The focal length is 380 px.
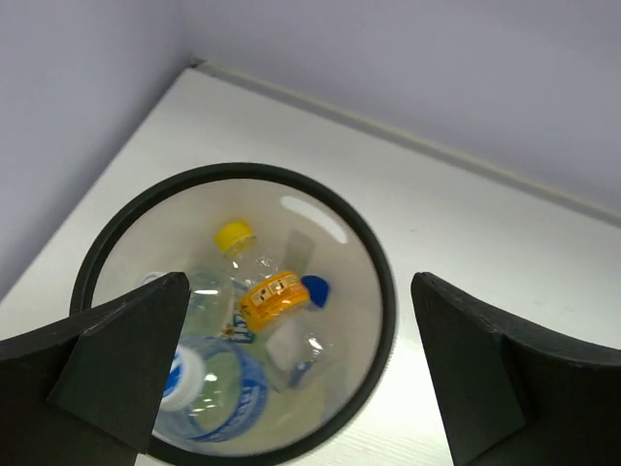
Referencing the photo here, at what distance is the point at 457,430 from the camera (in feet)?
0.349

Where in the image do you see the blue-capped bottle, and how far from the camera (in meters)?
[314,289], 0.341 meters

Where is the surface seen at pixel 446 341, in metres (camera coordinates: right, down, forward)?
(0.040, 0.031, 0.114)

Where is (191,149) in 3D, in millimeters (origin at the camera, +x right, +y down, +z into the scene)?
(-182, -132, 567)

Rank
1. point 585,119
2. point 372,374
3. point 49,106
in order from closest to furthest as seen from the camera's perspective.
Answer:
1. point 372,374
2. point 49,106
3. point 585,119

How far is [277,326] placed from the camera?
0.298m

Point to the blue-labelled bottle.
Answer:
(228,394)

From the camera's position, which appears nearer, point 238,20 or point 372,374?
point 372,374

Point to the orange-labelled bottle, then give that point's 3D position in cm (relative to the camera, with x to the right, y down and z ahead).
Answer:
(271, 297), at (-3.2, 4.5, 29.2)

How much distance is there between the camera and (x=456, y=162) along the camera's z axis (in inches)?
25.63

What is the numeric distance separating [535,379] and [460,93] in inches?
22.96

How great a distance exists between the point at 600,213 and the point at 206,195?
0.678 m

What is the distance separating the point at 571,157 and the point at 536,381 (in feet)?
2.156

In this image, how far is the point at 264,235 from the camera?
33.1cm

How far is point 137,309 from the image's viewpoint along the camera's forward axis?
109 millimetres

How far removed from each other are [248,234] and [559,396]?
0.278 m

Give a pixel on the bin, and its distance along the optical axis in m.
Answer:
(387, 291), 0.246 m

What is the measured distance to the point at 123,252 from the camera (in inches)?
9.64

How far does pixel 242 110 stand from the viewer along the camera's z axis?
2.028 ft

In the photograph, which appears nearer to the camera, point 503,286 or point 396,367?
point 396,367

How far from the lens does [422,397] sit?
0.454 meters
